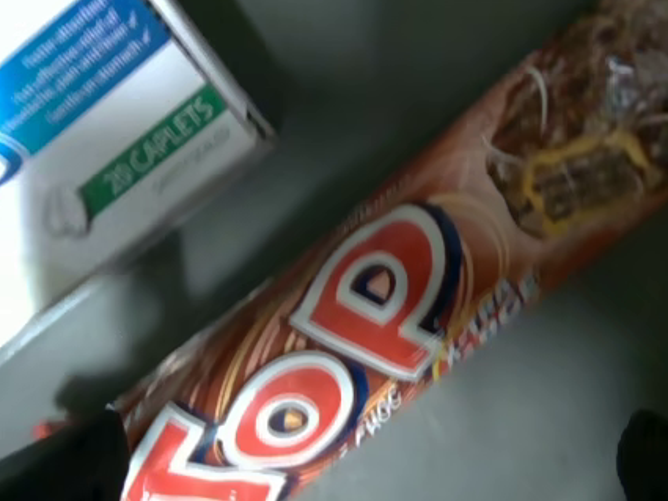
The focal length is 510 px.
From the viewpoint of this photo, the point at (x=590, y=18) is 0.099m away.
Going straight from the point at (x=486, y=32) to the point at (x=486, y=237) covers 0.046m.
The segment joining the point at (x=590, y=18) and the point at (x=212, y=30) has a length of 0.078m.
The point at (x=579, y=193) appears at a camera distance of 0.099m.
